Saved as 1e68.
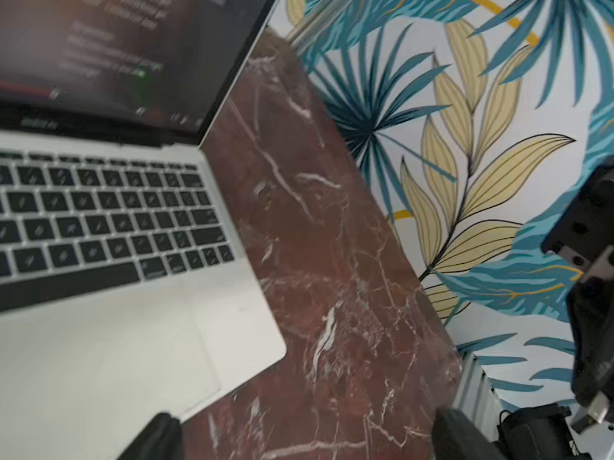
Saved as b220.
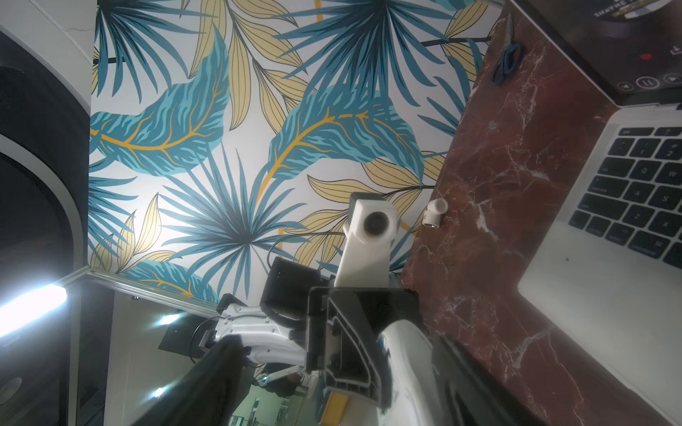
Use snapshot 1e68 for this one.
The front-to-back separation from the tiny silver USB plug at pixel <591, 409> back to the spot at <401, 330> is 44.2 cm.
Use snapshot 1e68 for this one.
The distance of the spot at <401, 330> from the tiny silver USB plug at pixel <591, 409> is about 45.0 cm.
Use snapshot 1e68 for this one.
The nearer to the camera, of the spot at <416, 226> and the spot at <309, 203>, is the spot at <309, 203>.
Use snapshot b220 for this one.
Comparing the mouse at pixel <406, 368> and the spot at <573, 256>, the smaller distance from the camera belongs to the mouse at pixel <406, 368>.
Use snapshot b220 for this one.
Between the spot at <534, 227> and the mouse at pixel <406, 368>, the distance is 31.2 cm.
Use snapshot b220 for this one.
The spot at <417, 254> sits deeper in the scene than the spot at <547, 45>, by 25.1 cm.
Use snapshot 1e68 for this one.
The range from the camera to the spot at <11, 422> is 19.7 cm.
